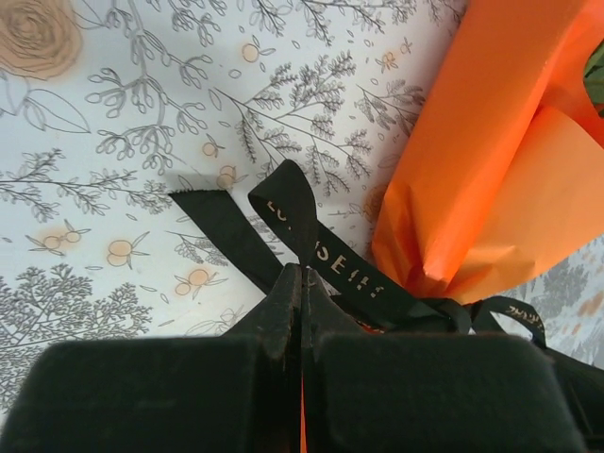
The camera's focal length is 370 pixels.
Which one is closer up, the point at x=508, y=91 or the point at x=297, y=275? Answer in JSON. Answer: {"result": "point at x=297, y=275"}
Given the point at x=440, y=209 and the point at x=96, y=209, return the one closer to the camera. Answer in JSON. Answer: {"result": "point at x=96, y=209"}
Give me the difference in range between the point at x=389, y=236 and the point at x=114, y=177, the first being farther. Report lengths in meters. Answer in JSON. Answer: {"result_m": 0.079}
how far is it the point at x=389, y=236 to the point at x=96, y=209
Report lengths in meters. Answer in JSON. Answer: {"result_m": 0.182}
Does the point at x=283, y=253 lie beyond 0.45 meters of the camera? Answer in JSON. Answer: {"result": false}
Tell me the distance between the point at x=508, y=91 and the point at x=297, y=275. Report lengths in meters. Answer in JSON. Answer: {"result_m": 0.166}
